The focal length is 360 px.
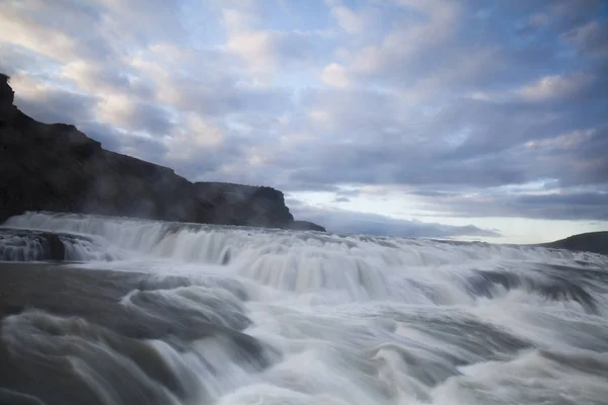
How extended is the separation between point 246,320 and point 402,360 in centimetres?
295

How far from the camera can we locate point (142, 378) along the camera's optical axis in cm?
387

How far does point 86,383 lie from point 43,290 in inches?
146

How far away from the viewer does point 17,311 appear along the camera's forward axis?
4816 millimetres

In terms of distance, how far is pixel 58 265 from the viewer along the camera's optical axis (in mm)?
9844

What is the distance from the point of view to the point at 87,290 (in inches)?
267

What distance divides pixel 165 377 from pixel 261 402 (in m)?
1.12

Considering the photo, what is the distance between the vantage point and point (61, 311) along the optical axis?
16.7 feet

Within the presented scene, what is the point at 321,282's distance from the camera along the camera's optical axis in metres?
10.9

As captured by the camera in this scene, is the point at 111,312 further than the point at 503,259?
No

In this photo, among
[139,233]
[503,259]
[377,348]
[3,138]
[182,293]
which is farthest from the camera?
[3,138]

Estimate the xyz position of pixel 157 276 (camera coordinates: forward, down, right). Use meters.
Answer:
(8.88, 1.83, -3.59)

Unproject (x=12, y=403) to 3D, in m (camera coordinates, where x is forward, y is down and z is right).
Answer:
(2.90, 1.61, -2.33)

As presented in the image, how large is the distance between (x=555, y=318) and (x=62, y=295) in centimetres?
1158

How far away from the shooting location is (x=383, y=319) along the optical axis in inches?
325

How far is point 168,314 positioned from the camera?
5.98m

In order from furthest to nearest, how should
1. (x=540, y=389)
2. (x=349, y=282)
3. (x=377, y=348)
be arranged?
(x=349, y=282)
(x=377, y=348)
(x=540, y=389)

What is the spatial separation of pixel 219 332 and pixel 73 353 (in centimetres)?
211

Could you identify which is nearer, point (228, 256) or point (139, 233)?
point (228, 256)

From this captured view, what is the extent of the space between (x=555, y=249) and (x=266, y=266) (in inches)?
1233

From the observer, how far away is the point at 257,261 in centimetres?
1196

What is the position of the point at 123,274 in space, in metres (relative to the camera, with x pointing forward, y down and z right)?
(9.00, 1.80, -4.50)

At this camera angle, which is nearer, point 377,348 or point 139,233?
point 377,348
